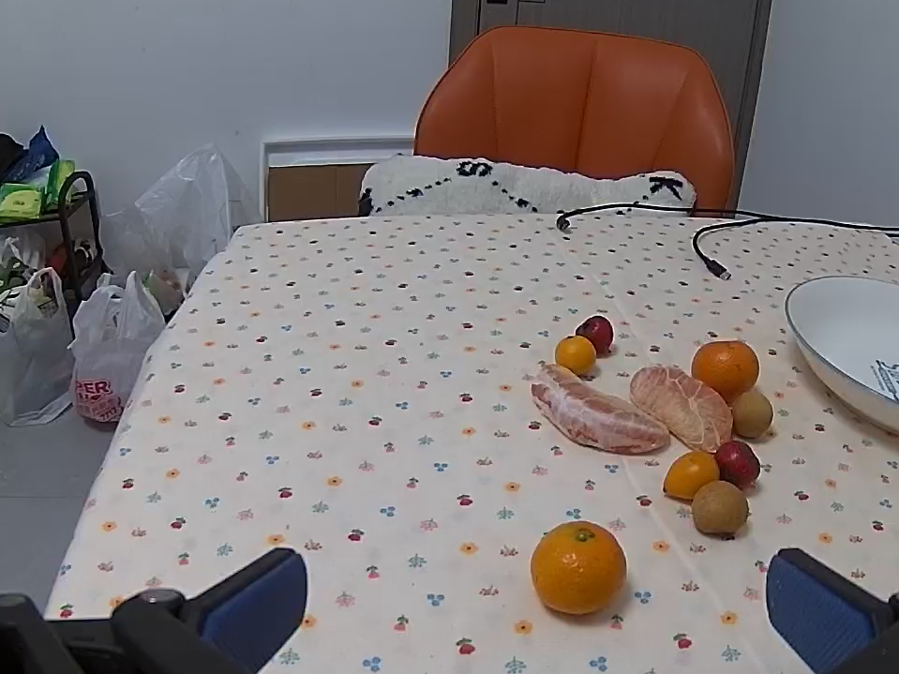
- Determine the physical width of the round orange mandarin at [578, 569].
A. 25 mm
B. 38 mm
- B.
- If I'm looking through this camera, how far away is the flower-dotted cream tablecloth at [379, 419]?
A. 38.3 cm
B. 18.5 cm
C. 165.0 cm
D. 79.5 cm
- A.
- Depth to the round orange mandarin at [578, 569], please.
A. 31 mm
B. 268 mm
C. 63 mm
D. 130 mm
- B.
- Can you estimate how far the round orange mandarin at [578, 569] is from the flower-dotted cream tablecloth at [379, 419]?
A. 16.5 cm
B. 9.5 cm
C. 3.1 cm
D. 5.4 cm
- A.
